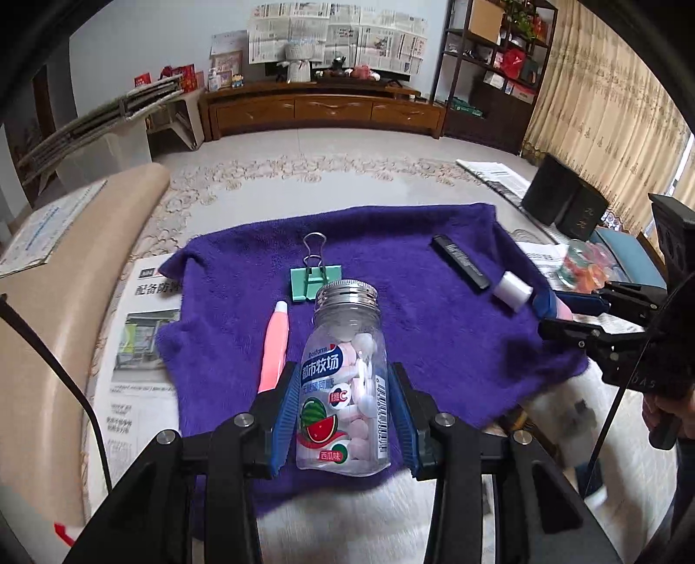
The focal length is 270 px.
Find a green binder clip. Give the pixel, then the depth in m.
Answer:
(313, 280), 0.213 m

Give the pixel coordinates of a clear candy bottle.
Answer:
[343, 390]

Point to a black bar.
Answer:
[461, 261]

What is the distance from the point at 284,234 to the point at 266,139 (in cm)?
167.5

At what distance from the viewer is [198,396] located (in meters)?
0.137

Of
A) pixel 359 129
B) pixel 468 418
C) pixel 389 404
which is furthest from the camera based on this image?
pixel 359 129

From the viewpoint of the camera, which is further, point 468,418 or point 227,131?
point 227,131

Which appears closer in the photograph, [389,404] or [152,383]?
[389,404]

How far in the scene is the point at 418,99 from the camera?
165.5cm

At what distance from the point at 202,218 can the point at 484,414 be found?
1.141ft

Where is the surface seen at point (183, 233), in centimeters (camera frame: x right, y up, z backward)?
(-19.0, 8.2, -27.1)

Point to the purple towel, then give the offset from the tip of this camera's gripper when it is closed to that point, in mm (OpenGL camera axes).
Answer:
(413, 329), offset (56, 12, -78)

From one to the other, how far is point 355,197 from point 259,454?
32.5 cm

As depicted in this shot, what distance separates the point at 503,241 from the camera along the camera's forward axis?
0.259 metres

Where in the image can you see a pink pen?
(275, 352)

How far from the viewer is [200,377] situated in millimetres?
146

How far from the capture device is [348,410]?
0.086 m

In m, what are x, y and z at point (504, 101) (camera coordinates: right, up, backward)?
(1.439, 1.797, -1.549)

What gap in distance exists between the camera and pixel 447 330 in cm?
21.1

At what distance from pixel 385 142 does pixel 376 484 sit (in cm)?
190.2

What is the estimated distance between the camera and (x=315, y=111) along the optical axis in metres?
1.528

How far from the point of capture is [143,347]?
181 millimetres

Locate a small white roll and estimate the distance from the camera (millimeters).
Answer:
(513,290), 217 millimeters
